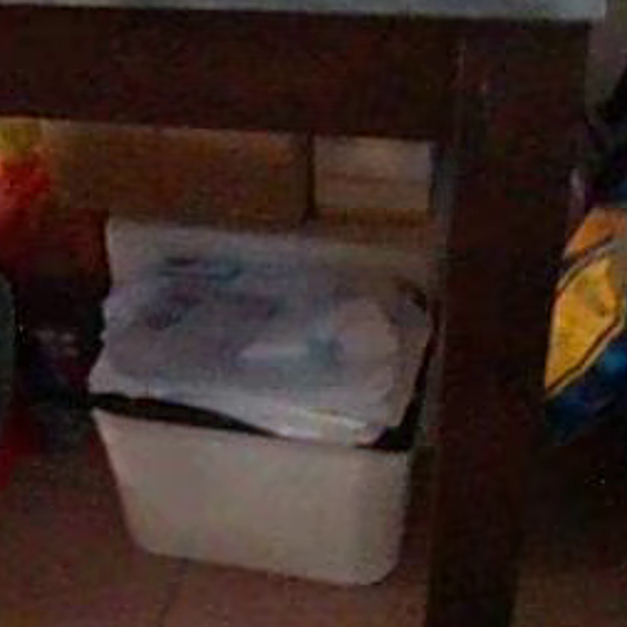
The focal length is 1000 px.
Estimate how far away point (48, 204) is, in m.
1.21
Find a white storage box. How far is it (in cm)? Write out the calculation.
Position in the image: (308, 509)
Opposite edges: (120, 484), (403, 521)
Apparent size = sqrt((403 - 120)^2 + (521 - 484)^2) = 285 px
True size ≈ 29.2 cm
Depth = focal length * true size / apparent size = 1000 * 29.2 / 285 = 102.5 cm
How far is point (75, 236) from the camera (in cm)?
122.0
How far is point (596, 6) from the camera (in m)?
0.47
